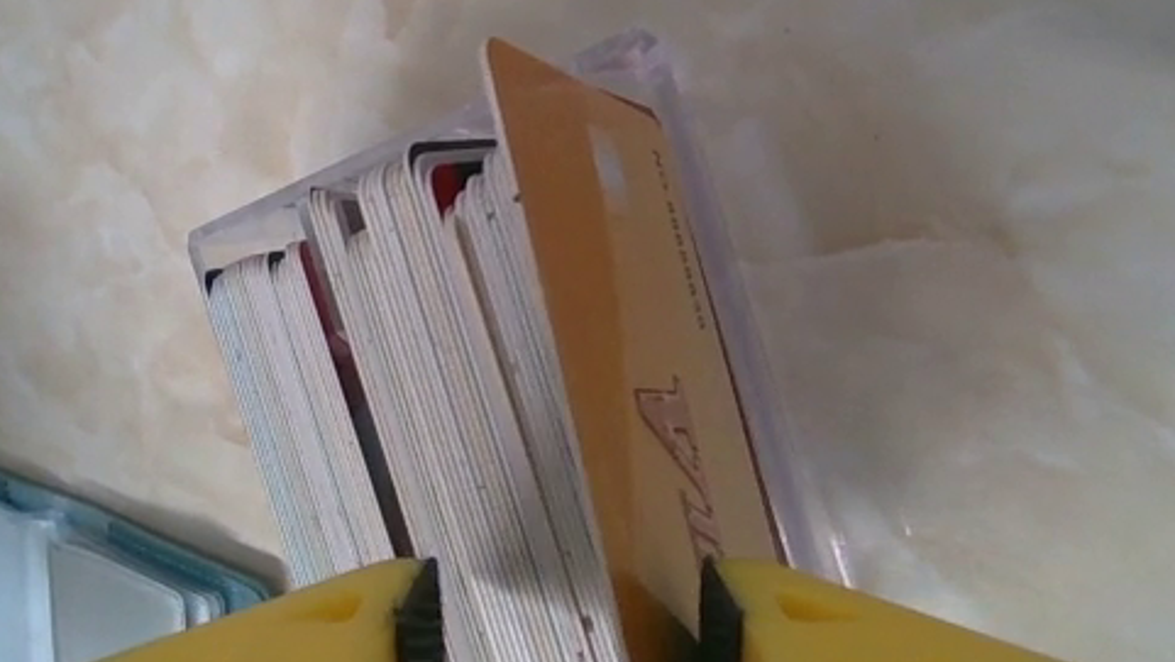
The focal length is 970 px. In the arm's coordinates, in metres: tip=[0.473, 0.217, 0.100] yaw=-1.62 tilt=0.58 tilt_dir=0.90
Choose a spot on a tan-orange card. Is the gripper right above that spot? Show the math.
Tan-orange card: pixel (626, 355)
Going straight down, the gripper lands at: (604, 573)
Gap right in the picture ≈ 0.001 m
Gap up in the picture ≈ 0.022 m
Picture right, in the arm's axes = (cos(yaw), sin(yaw)) = (cos(-1.62), sin(-1.62)) = (-0.049, -0.999)
Picture up, in the arm's axes = (-sin(yaw), cos(yaw)) = (0.999, -0.049)
Move = gap right * picture right + gap up * picture up = 0.001 * (-0.049, -0.999) + 0.022 * (0.999, -0.049) = (0.022, -0.002) m
Target = tip + move = (0.473, 0.217) + (0.022, -0.002) = (0.495, 0.215) m
Length of the move = sqrt(0.022^2 + (-0.002)^2) = 0.022 m
Lined up (within 0.02 m)? 0.022 >= 0.02, so no
